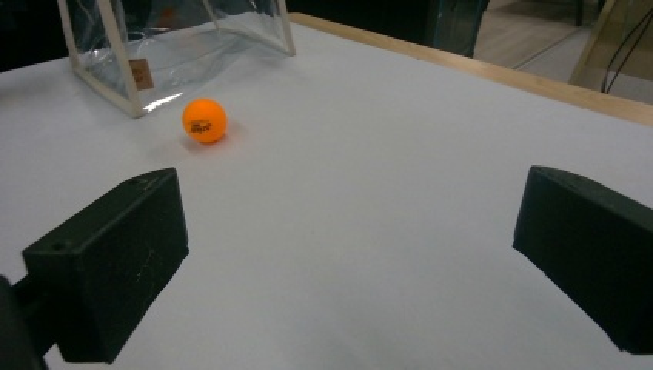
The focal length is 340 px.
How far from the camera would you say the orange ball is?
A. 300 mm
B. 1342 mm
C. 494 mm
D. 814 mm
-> A
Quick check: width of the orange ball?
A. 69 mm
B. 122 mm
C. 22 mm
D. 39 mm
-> D
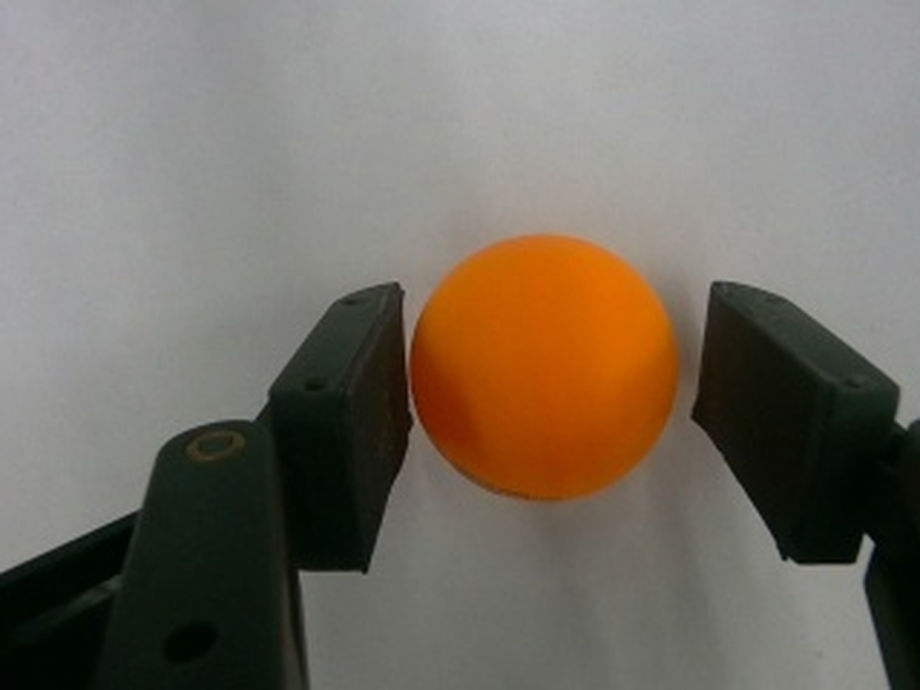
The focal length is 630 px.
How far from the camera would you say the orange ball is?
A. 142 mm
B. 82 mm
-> B
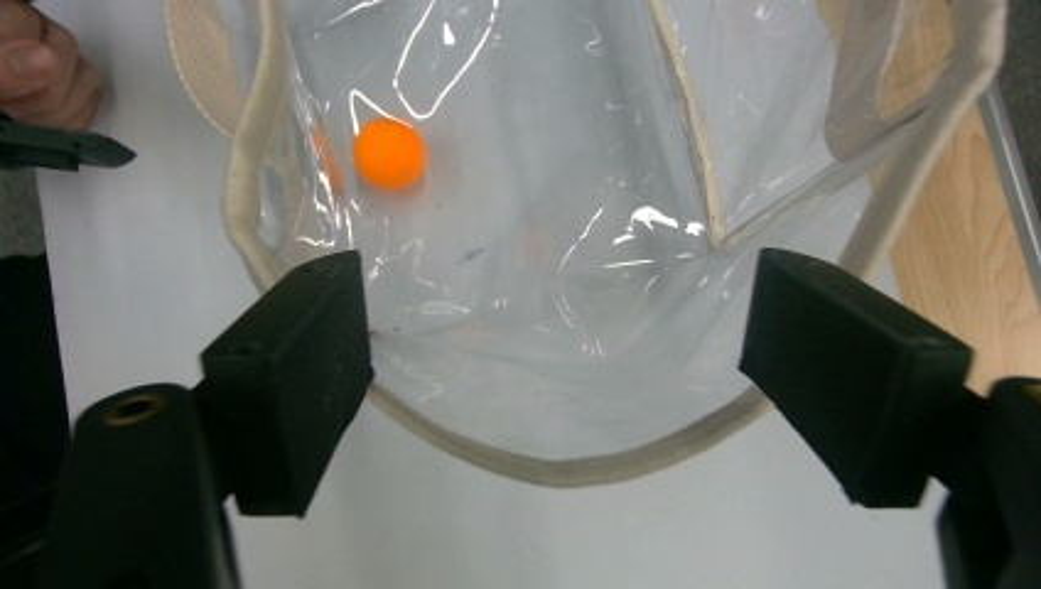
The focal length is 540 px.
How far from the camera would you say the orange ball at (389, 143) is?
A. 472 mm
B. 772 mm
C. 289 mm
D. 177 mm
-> C
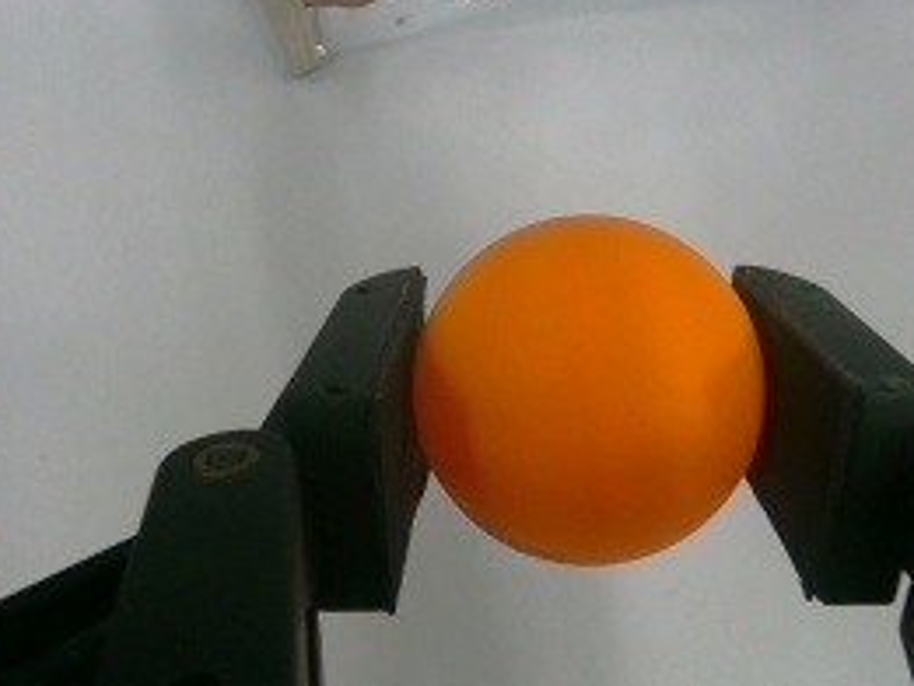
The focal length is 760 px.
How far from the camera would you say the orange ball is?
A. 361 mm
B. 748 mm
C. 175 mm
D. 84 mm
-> D
